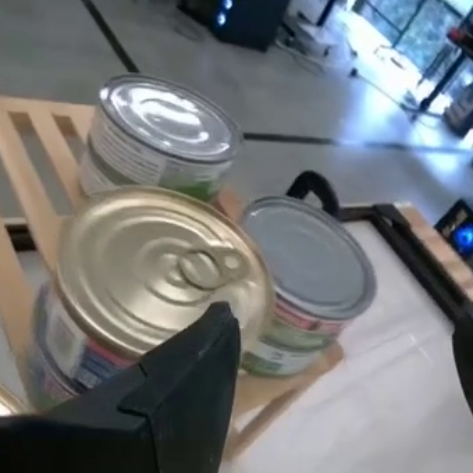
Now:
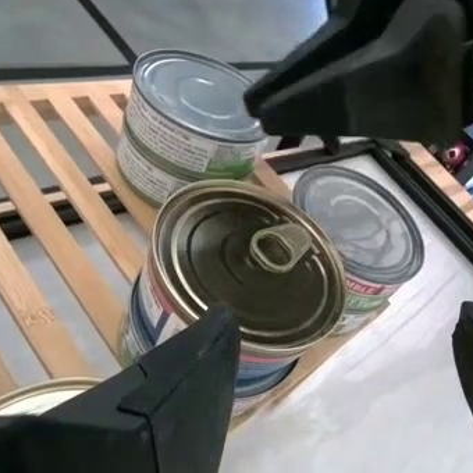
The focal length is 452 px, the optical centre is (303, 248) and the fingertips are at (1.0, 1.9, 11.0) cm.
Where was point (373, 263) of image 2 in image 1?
[316, 296]
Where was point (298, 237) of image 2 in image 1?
[229, 253]
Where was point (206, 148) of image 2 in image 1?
[156, 162]
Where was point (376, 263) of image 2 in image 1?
[319, 296]
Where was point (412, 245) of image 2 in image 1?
[364, 283]
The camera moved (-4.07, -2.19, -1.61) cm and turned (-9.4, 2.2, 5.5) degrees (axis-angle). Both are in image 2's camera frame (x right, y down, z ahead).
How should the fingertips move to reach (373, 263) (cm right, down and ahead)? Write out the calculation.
Same point in image 1: (316, 296)
Lens distortion: small
Without the rotation = (316, 296) rotated by (9.4, -2.2, -5.5) degrees = (300, 221)
Parallax in x = 300 - 373 = -73 px
Pixels from centre = 300 - 303 = -3 px
Depth = (focal length * move right - pixels from centre * move ahead) / parallax = (452 * (-4.07) - (-3) * (-1.61)) / (-73) = (-1839.64 - 4.83) / (-73) = -1844.47 / (-73) = 25.3 cm
Right of the camera = (x - centre x) * depth / focal length = (373 - 303) * 25.3 / 452 = 3.9 cm
Down from the camera = (y - centre y) * depth / focal length = (263 - 248) * 25.3 / 452 = 0.8 cm
Offset = (right, down, depth) - fingertips = (3.9, 0.8, 25.3) - (1.0, 1.9, 11.0) = (2.9, -1.1, 14.3) cm
Between the fingers? no
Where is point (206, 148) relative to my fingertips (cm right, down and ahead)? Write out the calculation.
Same point in image 1: (156, 162)
Lens distortion: small
Without the rotation = (156, 162) rotated by (9.4, -2.2, -5.5) degrees = (118, 97)
Parallax in x = 118 - 206 = -88 px
Pixels from centre = 118 - 303 = -185 px
Depth = (focal length * move right - pixels from centre * move ahead) / parallax = (452 * (-4.07) - (-185) * (-1.61)) / (-88) = (-1839.64 - 297.85) / (-88) = -2137.49 / (-88) = 24.3 cm
Right of the camera = (x - centre x) * depth / focal length = (206 - 303) * 24.3 / 452 = -5.2 cm
Down from the camera = (y - centre y) * depth / focal length = (148 - 248) * 24.3 / 452 = -5.4 cm
Offset = (right, down, depth) - fingertips = (-5.2, -5.4, 24.3) - (1.0, 1.9, 11.0) = (-6.2, -7.3, 13.3) cm
Between the fingers? no
